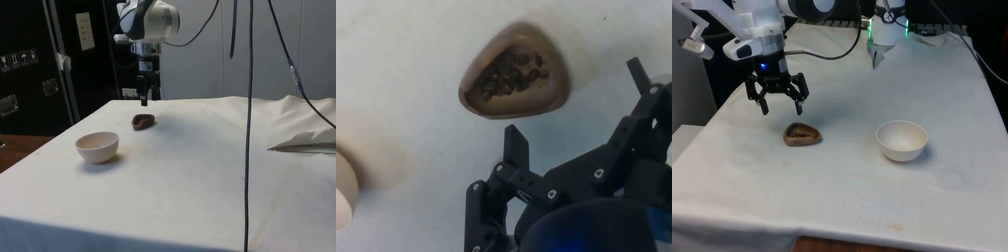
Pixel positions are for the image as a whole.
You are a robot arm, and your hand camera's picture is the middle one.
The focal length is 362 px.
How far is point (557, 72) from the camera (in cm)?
28.5
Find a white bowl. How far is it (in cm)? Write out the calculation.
Pixel: (343, 190)
Endpoints: (347, 161), (347, 226)
Apparent size = 226 - 161 = 65 px
Real size ≈ 7.0 cm
Distance from the camera = focal length × real size / apparent size = 362 × 7.0 / 65 = 39.0 cm
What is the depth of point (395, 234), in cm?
50.1
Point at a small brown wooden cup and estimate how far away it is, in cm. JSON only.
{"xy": [513, 73], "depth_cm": 30.7}
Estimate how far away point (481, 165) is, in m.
0.394
